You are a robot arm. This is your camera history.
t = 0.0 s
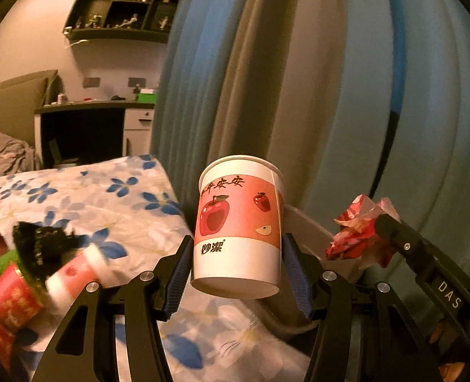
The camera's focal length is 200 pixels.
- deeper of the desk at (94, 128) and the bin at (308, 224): The desk
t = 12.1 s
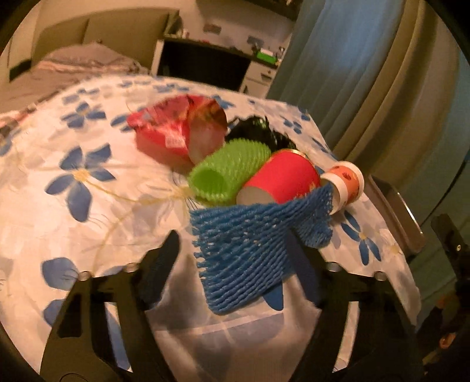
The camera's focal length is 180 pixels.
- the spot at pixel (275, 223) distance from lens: 13 centimetres
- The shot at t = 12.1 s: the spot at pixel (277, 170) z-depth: 17 centimetres
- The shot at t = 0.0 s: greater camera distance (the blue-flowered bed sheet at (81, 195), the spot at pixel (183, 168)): The spot at pixel (183, 168)
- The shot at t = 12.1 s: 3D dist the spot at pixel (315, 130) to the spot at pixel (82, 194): 64 centimetres
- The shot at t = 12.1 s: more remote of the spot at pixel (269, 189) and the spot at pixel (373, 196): The spot at pixel (373, 196)
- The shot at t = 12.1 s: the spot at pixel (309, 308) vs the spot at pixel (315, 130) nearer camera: The spot at pixel (309, 308)
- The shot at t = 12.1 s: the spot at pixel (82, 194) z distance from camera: 13 centimetres
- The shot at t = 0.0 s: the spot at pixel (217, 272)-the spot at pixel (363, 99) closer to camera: The spot at pixel (217, 272)
